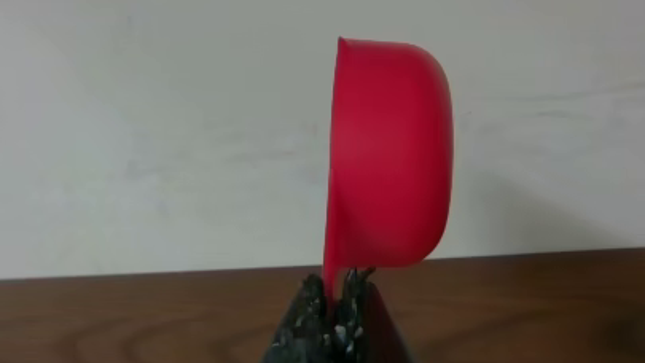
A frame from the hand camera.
Is it the case that the point at [601, 161] is closer to the camera than the point at [290, 276]? Reply YES or NO. YES
I need to know: is the point at [198, 242] nearer the camera than the point at [524, 164] is? Reply YES or NO. NO
Camera-to-point at [212, 257] range? 58.3 cm
From the camera, how far is the point at [419, 39]? 38.6 cm
Check whether the distance from the camera to the point at [585, 188] is below 100 cm. Reply YES or NO. YES
The point at [601, 161] to the point at [198, 242], how far? 40.4 cm
